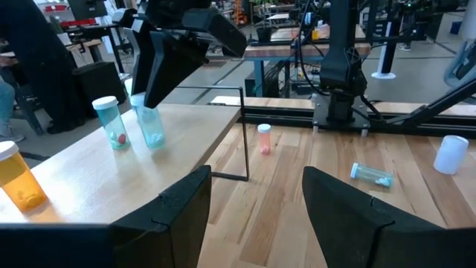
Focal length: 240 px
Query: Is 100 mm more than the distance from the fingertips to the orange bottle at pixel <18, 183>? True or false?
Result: False
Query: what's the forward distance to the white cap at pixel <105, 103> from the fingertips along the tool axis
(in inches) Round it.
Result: 7
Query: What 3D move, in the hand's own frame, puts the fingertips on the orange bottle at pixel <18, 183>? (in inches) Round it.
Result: left by 8, down by 2, forward by 3
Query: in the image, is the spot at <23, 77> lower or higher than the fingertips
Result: Higher
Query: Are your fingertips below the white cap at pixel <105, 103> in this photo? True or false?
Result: True
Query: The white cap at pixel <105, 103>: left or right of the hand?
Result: left
